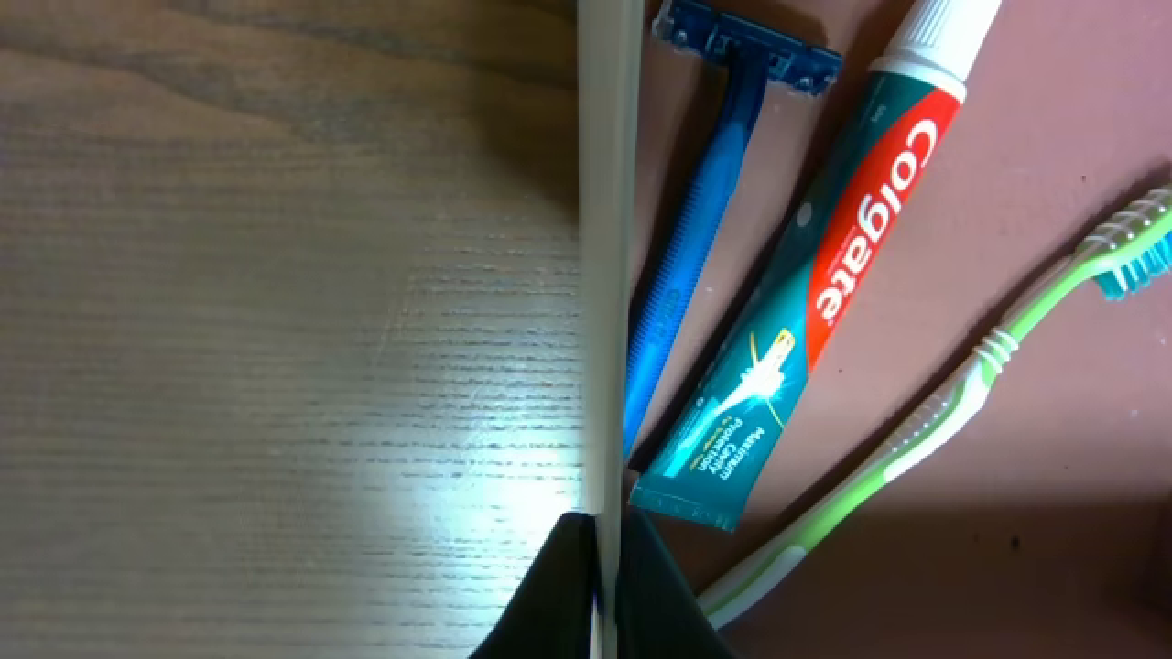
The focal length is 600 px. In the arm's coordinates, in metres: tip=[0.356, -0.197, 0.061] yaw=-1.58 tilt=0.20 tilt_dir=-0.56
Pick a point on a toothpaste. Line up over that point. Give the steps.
Toothpaste: at (804, 312)
Where the gripper would land: (561, 380)
Error right in the image ~ 0.059 m
Error up in the image ~ 0.024 m
Image right, in the arm's axes = (cos(yaw), sin(yaw)) = (cos(-1.58), sin(-1.58)) = (-0.009, -1.000)
Image up, in the arm's axes = (-sin(yaw), cos(yaw)) = (1.000, -0.009)
Move = error right * image right + error up * image up = 0.059 * (-0.009, -1.000) + 0.024 * (1.000, -0.009) = (0.023, -0.059) m
New position = tip + move = (0.356, -0.197) + (0.023, -0.059) = (0.379, -0.256) m
Distance to move = sqrt(0.023**2 + (-0.059)**2) = 0.063 m
Already lined up (within 0.02 m)? 0.063 >= 0.02, so no
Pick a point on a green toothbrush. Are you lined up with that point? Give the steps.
Green toothbrush: at (953, 403)
Where the gripper would land: (561, 380)
Error right in the image ~ 0.112 m
Error up in the image ~ -0.008 m
Image right, in the arm's axes = (cos(yaw), sin(yaw)) = (cos(-1.58), sin(-1.58)) = (-0.009, -1.000)
Image up, in the arm's axes = (-sin(yaw), cos(yaw)) = (1.000, -0.009)
Move = error right * image right + error up * image up = 0.112 * (-0.009, -1.000) + (-0.008) * (1.000, -0.009) = (-0.009, -0.112) m
New position = tip + move = (0.356, -0.197) + (-0.009, -0.112) = (0.347, -0.309) m
Distance to move = sqrt((-0.009)**2 + (-0.112)**2) = 0.112 m
Lined up (within 0.02 m)? 0.112 >= 0.02, so no
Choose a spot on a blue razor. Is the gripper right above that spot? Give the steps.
Blue razor: at (689, 273)
Where the gripper would land: (561, 380)
Error right in the image ~ 0.032 m
Error up in the image ~ 0.031 m
Image right, in the arm's axes = (cos(yaw), sin(yaw)) = (cos(-1.58), sin(-1.58)) = (-0.009, -1.000)
Image up, in the arm's axes = (-sin(yaw), cos(yaw)) = (1.000, -0.009)
Move = error right * image right + error up * image up = 0.032 * (-0.009, -1.000) + 0.031 * (1.000, -0.009) = (0.031, -0.032) m
New position = tip + move = (0.356, -0.197) + (0.031, -0.032) = (0.387, -0.229) m
Distance to move = sqrt(0.031**2 + (-0.032)**2) = 0.045 m
Lined up (within 0.02 m)? 0.045 >= 0.02, so no
